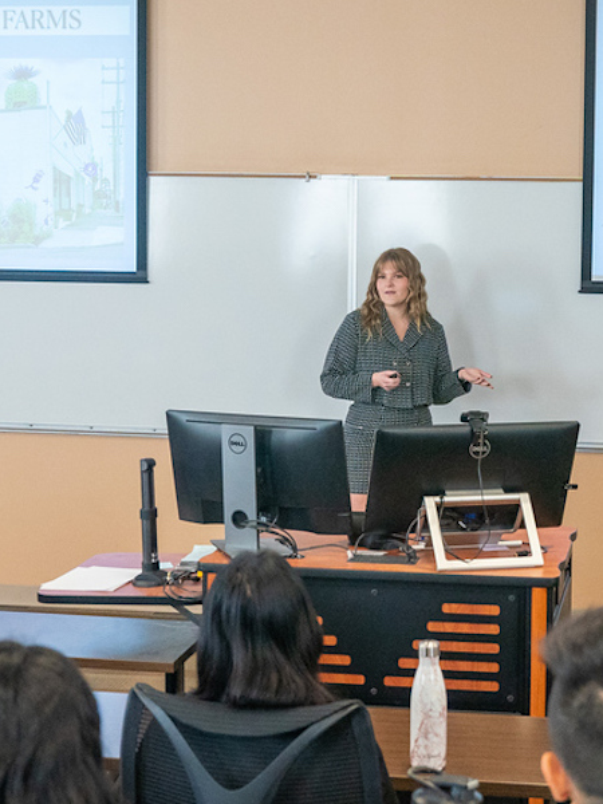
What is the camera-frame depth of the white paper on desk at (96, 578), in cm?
346.3
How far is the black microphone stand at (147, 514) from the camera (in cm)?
347.5
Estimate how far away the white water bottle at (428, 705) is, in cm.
215.0
